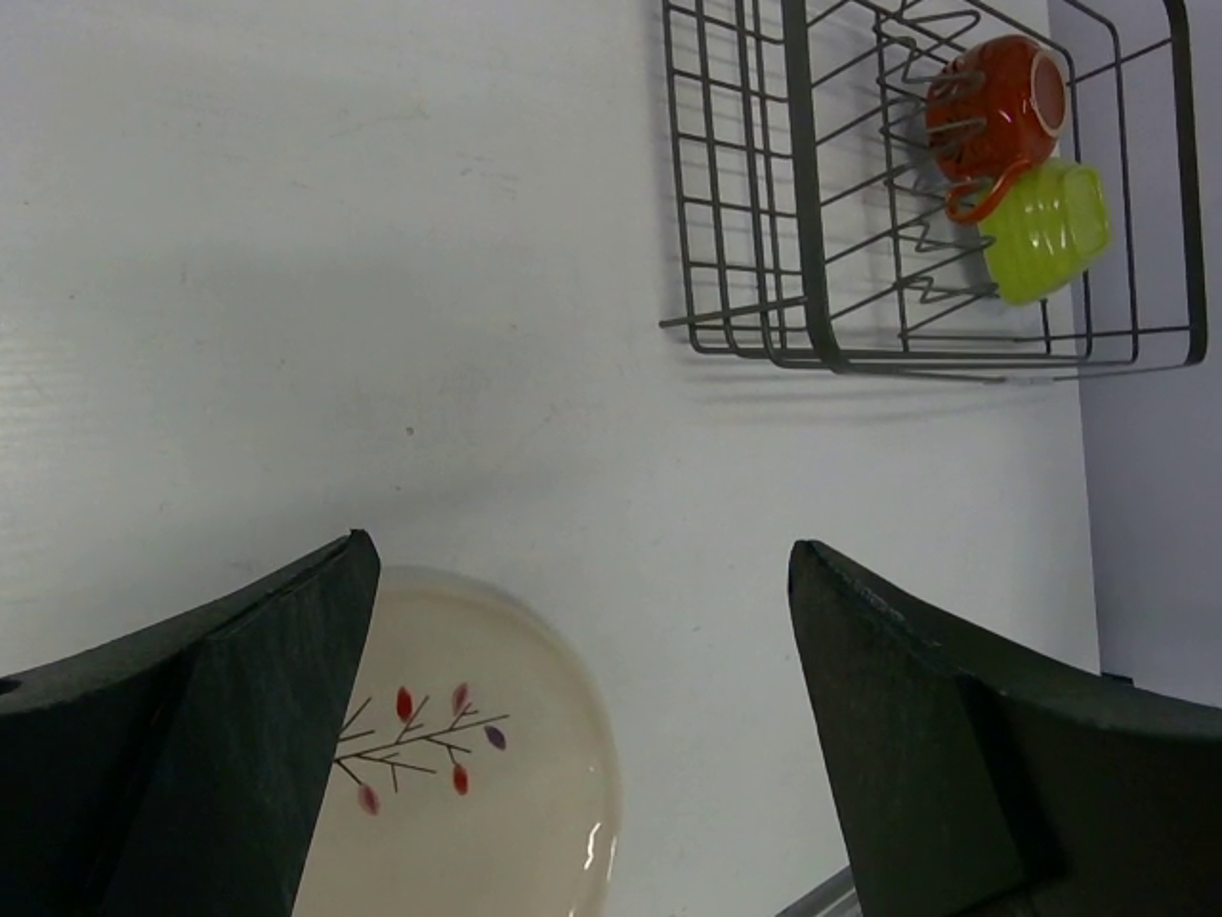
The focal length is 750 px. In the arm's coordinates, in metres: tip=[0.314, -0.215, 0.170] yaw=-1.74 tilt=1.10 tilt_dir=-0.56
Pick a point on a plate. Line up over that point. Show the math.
Plate: pixel (472, 791)
Spot straight below the gripper: (337, 538)
Gap right in the image ≈ 0.056 m
Gap up in the image ≈ -0.100 m
Image right, in the arm's axes = (cos(yaw), sin(yaw)) = (cos(-1.74), sin(-1.74)) = (-0.168, -0.986)
Image up, in the arm's axes = (-sin(yaw), cos(yaw)) = (0.986, -0.168)
Move = gap right × image right + gap up × image up = 0.056 × (-0.168, -0.986) + (-0.100) × (0.986, -0.168) = (-0.108, -0.038) m
New position = tip + move = (0.314, -0.215) + (-0.108, -0.038) = (0.206, -0.253) m
Distance to move = √((-0.108)² + (-0.038)²) = 0.114 m
Lined up to begin with (within 0.02 m)? 0.114 ≥ 0.02, so no
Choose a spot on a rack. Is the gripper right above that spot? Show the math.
Rack: pixel (808, 132)
Spot straight below the gripper: (337, 538)
Gap right in the image ≈ 0.128 m
Gap up in the image ≈ 0.150 m
Image right, in the arm's axes = (cos(yaw), sin(yaw)) = (cos(-1.74), sin(-1.74)) = (-0.168, -0.986)
Image up, in the arm's axes = (-sin(yaw), cos(yaw)) = (0.986, -0.168)
Move = gap right × image right + gap up × image up = 0.128 × (-0.168, -0.986) + 0.150 × (0.986, -0.168) = (0.126, -0.151) m
New position = tip + move = (0.314, -0.215) + (0.126, -0.151) = (0.440, -0.366) m
Distance to move = √(0.126² + (-0.151)²) = 0.197 m
Lined up (within 0.02 m)? 0.197 ≥ 0.02, so no
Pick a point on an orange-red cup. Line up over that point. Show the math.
Orange-red cup: pixel (995, 106)
Spot straight below the gripper: (337, 538)
Gap right in the image ≈ 0.343 m
Gap up in the image ≈ 0.254 m
Image right, in the arm's axes = (cos(yaw), sin(yaw)) = (cos(-1.74), sin(-1.74)) = (-0.168, -0.986)
Image up, in the arm's axes = (-sin(yaw), cos(yaw)) = (0.986, -0.168)
Move = gap right × image right + gap up × image up = 0.343 × (-0.168, -0.986) + 0.254 × (0.986, -0.168) = (0.193, -0.381) m
New position = tip + move = (0.314, -0.215) + (0.193, -0.381) = (0.507, -0.596) m
Distance to move = √(0.193² + (-0.381)²) = 0.427 m
Lined up to begin with (within 0.02 m)? 0.427 ≥ 0.02, so no
